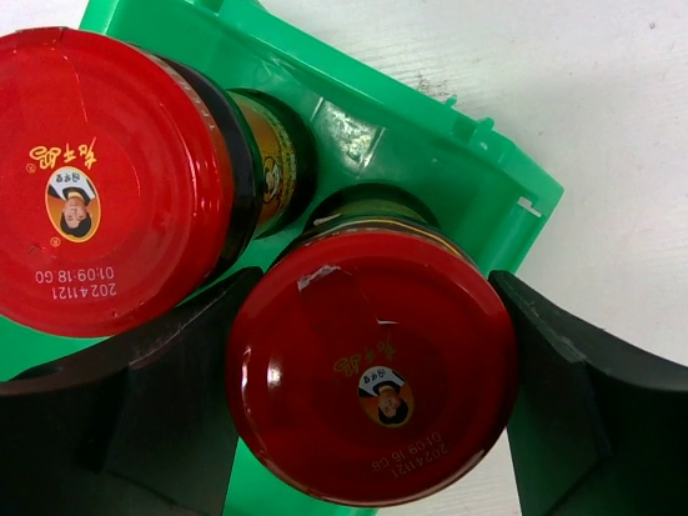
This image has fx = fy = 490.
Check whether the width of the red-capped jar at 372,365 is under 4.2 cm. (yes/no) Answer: no
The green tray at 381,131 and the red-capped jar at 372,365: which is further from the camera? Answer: the green tray
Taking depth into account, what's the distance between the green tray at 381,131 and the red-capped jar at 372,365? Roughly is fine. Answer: around 6 in
